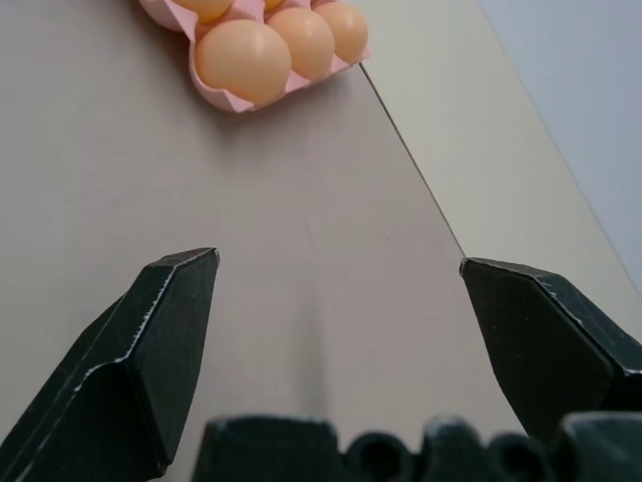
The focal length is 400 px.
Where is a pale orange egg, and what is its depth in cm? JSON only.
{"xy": [233, 55], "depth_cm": 18.3}
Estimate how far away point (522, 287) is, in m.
0.08
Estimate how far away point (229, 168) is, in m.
0.19
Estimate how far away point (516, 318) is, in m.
0.08
